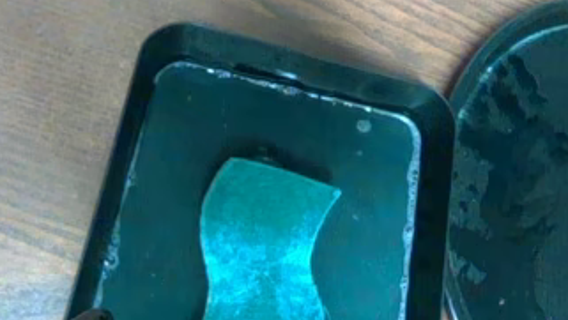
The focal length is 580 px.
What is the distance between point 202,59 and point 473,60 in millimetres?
184

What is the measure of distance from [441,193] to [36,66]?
9.77 inches

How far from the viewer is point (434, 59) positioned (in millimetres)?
394

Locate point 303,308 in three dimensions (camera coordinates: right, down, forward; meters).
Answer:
(0.011, 0.078, 0.308)

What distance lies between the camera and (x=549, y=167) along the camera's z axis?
388 millimetres

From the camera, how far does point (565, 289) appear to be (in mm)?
367

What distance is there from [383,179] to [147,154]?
141 millimetres

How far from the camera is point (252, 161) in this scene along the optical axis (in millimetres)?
322

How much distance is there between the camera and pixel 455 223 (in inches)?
14.26

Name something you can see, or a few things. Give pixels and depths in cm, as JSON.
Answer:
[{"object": "small tray", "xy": [427, 262], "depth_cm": 34.3}, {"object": "sponge", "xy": [253, 276], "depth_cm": 30.5}]

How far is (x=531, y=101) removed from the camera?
0.40 m

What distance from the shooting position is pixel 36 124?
331 millimetres

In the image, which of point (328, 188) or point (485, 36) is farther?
point (485, 36)

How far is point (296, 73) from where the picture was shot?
351 mm

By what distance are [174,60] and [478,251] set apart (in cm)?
22.4

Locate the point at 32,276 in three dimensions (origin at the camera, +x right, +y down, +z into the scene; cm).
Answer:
(-12.7, 5.9, 31.2)

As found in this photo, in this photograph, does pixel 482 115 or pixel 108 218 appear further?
pixel 482 115

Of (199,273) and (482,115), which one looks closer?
(199,273)
